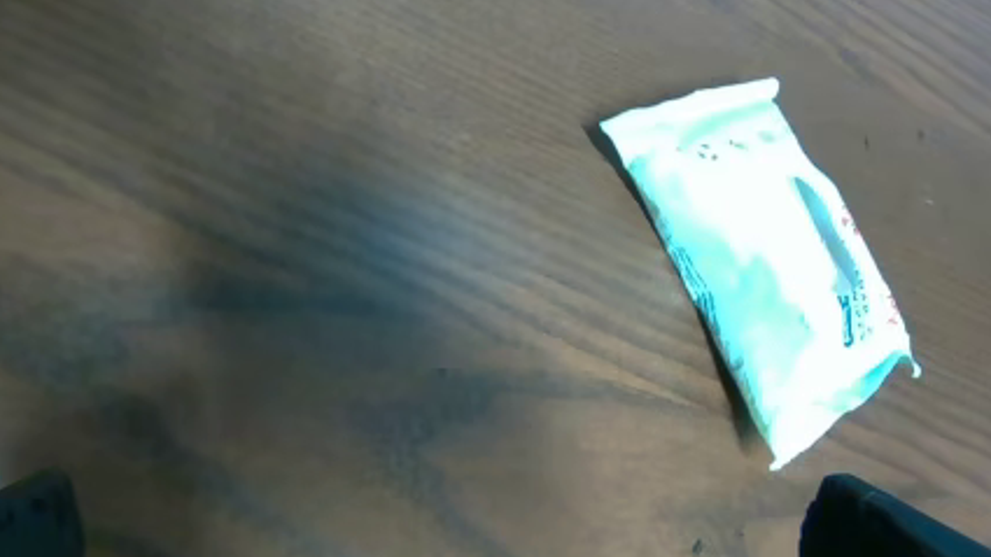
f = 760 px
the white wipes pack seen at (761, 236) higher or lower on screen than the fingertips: higher
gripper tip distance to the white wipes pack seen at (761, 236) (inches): 7
